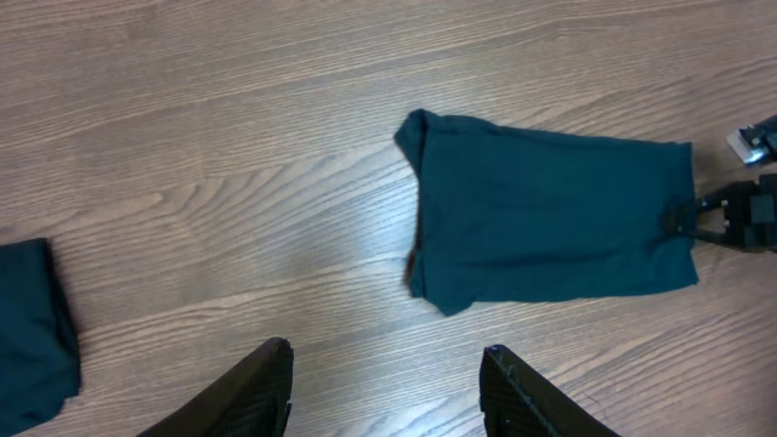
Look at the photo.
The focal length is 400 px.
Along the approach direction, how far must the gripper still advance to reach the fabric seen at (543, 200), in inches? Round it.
13 inches
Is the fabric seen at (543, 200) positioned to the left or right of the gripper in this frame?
right
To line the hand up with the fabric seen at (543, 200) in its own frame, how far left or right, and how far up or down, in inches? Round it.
7 inches right, then 4 inches down
